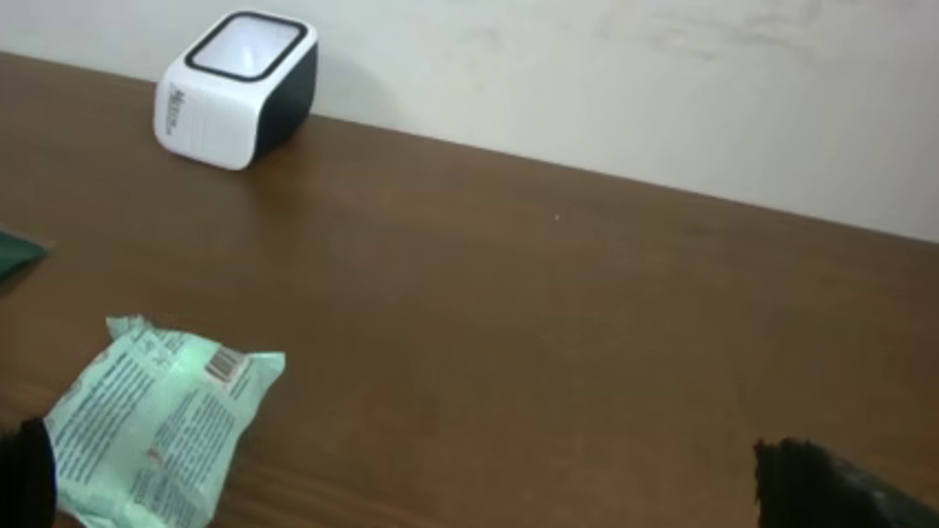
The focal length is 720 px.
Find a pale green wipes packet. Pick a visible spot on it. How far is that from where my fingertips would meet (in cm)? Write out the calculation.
Where the fingertips would meet: at (389, 475), depth: about 9.5 cm
Pale green wipes packet: at (155, 412), depth: about 27.7 cm
Forward = object depth - fingertip depth = 27.7 - 9.5 = 18.2 cm
Right of the fingertips: about -9.1 cm
Down from the fingertips: about 4.3 cm
Total distance = sqrt(forward^2 + right^2 + down^2) = sqrt(18.2^2 + (-9.1)^2 + 4.3^2) = 20.8 cm
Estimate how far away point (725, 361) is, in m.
0.404
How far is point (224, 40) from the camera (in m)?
0.566
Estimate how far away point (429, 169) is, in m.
0.581
